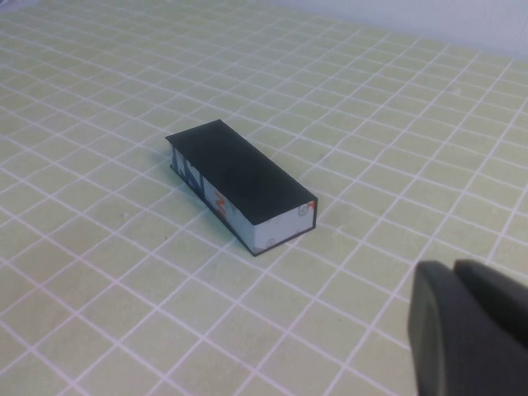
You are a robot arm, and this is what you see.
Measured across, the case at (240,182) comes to 7.4 centimetres.
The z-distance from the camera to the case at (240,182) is 44.8 centimetres.
